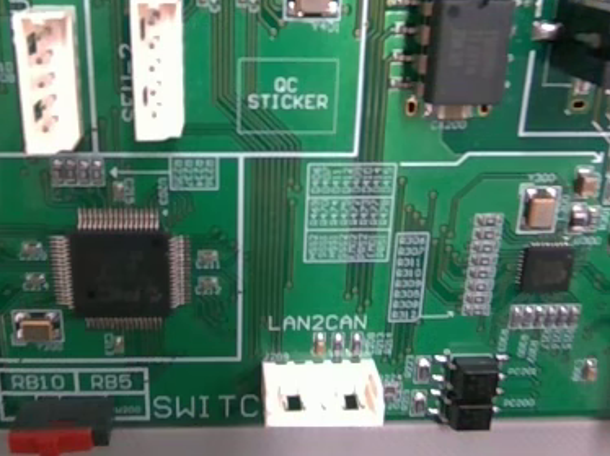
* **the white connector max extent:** 12 millimetres.
